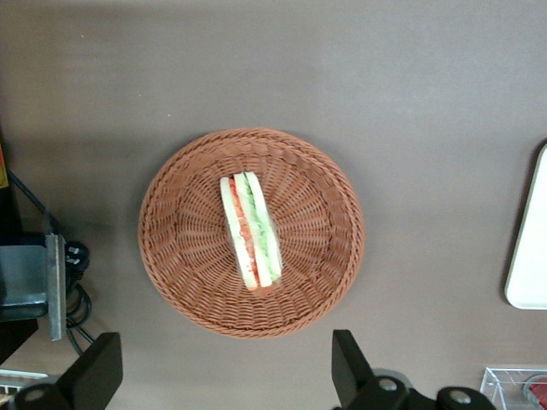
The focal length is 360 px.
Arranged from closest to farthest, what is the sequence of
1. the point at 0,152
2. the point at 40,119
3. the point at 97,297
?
the point at 0,152
the point at 40,119
the point at 97,297

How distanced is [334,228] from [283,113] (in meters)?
0.170

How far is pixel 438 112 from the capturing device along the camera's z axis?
476 millimetres

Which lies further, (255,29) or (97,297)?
(97,297)

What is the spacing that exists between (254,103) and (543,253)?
0.476 metres

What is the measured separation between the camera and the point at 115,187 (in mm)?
502

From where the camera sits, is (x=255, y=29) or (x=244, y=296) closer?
(x=255, y=29)

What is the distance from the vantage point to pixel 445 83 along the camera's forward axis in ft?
1.526

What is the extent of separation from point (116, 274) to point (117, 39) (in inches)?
12.82

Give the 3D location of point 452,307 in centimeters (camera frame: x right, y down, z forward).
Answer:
(28.2, 16.1, 55.9)

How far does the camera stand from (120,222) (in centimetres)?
51.7

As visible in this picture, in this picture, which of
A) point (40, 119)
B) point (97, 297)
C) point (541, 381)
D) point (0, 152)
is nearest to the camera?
point (0, 152)

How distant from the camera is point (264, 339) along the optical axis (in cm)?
57.4

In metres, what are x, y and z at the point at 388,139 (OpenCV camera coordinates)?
(0.155, -0.087, 0.486)

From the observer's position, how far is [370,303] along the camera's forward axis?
556 millimetres

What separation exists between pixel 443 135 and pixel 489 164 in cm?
8.1

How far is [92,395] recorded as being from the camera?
0.386 feet

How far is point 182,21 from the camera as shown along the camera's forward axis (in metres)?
0.446

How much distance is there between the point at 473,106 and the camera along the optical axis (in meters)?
0.473

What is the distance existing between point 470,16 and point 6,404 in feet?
1.797

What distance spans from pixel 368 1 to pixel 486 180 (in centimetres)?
28.7

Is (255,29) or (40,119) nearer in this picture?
(255,29)

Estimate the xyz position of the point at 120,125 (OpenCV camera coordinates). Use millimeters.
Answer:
(-202, -105, 479)
